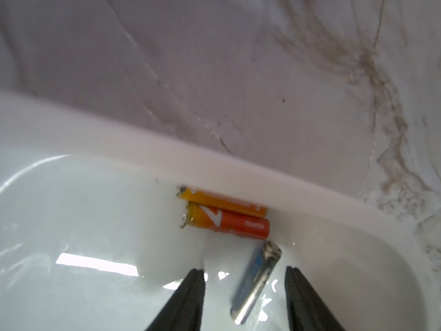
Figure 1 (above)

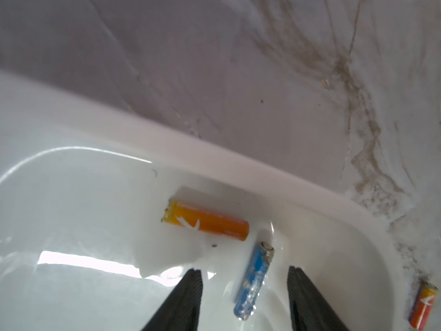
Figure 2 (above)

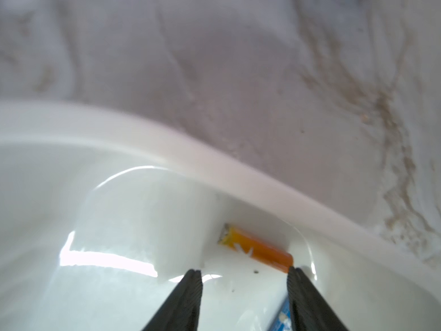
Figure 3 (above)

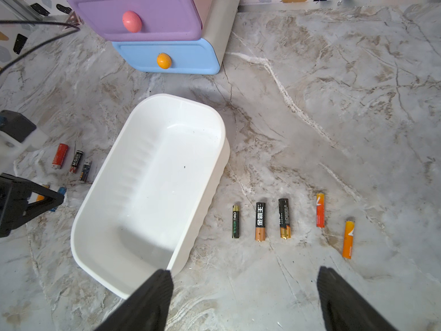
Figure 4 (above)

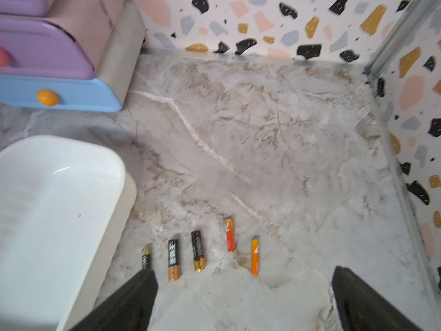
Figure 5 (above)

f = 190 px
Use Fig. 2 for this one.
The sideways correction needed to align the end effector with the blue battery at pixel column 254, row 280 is 0.5 centimetres right.
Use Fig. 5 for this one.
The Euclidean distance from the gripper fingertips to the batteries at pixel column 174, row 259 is 20.1 centimetres.
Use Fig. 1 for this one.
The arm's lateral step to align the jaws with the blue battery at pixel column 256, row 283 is 0.5 centimetres right.
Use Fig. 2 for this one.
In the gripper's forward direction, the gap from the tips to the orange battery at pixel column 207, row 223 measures 1.4 centimetres.
